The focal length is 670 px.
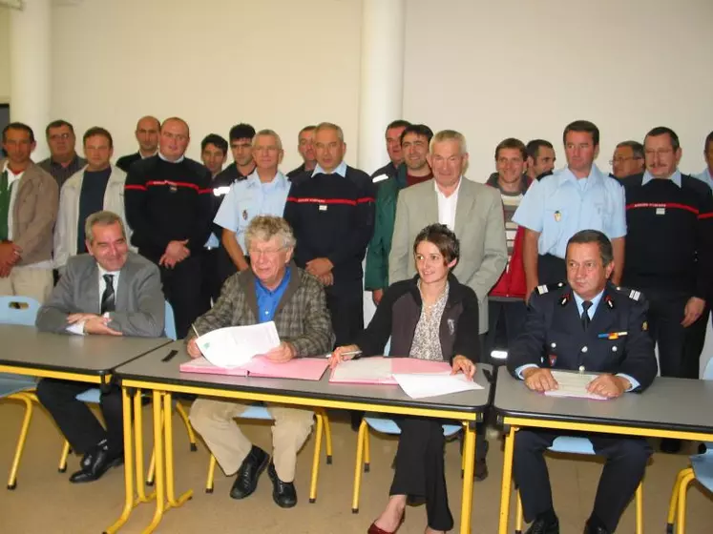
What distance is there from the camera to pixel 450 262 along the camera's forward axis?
301 cm

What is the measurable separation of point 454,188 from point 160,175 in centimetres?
201

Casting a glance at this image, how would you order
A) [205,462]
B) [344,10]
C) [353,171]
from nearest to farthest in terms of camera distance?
1. [205,462]
2. [353,171]
3. [344,10]

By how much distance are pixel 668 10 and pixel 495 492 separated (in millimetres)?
4157

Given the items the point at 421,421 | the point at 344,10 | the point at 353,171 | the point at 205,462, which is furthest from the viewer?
the point at 344,10

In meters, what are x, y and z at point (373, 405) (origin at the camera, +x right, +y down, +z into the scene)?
(0.06, 0.50, 2.39)

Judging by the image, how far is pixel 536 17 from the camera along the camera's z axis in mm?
5574

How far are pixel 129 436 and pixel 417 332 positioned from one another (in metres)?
1.35

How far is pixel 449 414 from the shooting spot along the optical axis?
2.35m

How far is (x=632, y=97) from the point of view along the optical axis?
5.43m

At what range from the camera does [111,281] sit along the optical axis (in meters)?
3.37

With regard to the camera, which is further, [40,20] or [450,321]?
[40,20]

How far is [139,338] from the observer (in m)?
3.17

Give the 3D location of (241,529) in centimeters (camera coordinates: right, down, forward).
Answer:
(-50, 115, 293)

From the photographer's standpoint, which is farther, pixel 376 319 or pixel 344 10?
pixel 344 10

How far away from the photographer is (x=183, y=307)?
4488 mm

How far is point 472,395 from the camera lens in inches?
96.0

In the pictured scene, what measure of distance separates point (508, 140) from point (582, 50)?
177cm

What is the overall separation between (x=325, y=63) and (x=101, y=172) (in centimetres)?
236

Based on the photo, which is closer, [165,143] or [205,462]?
[205,462]

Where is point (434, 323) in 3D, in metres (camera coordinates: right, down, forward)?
(0.36, 0.26, 3.06)

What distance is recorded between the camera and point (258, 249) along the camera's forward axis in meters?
3.05

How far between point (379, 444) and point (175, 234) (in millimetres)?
1895
